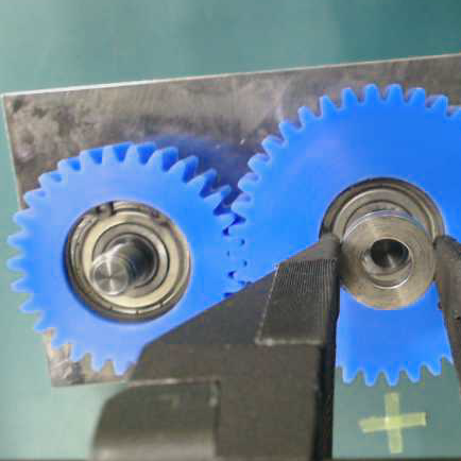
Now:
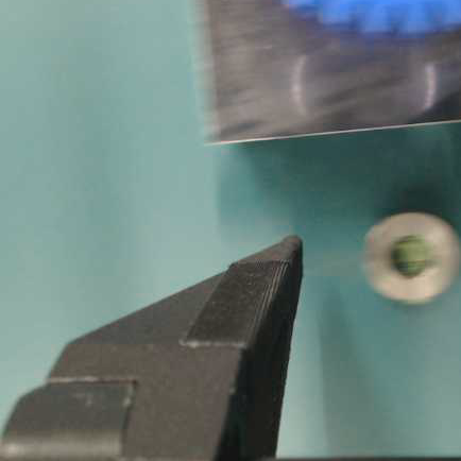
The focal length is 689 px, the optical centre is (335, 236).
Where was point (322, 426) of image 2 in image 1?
out of view
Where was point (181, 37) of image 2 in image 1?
hidden
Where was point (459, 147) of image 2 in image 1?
hidden
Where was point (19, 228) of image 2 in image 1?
out of view
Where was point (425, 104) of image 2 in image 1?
hidden
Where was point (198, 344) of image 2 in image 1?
on the gripper
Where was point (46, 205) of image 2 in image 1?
out of view
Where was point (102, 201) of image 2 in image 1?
out of view
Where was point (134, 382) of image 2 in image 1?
on the gripper
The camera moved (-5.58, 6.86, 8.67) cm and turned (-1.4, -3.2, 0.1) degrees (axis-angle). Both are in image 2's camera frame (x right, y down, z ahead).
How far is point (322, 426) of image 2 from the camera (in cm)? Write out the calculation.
In image 1: out of view, so can't triangulate
Depth by eye: about 20.6 cm
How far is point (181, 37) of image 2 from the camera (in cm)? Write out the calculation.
In image 1: hidden, so can't triangulate
Depth by eye: about 17.4 cm
